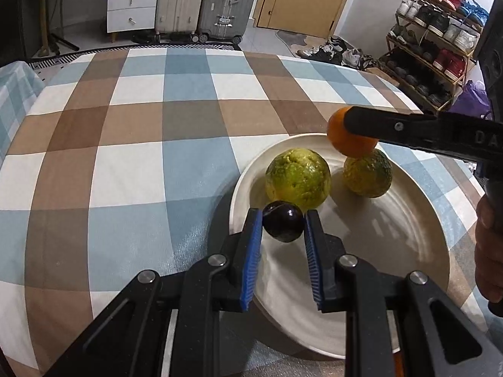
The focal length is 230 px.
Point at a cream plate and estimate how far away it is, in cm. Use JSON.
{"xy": [384, 259], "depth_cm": 18.7}
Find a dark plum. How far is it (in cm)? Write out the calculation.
Pixel: (283, 222)
Edges: (281, 242), (285, 201)
Apparent size = sqrt((285 - 281)^2 + (242 - 201)^2) = 41 px
True size ≈ 2.4 cm
Depth = focal length * true size / apparent size = 230 * 2.4 / 41 = 13.5 cm
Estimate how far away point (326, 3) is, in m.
2.321
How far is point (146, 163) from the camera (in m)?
0.185
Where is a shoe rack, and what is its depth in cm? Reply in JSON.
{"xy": [433, 43], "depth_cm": 141.0}
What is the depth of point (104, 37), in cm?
126.0
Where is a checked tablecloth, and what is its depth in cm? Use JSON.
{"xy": [137, 145], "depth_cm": 19.4}
